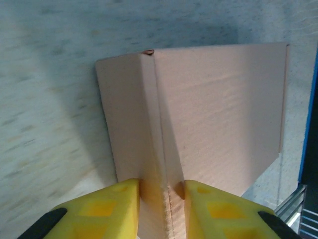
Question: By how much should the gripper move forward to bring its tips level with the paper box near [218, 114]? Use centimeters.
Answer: approximately 2.8 cm

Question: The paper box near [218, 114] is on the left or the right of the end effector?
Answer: right

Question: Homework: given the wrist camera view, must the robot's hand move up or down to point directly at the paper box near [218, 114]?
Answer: up

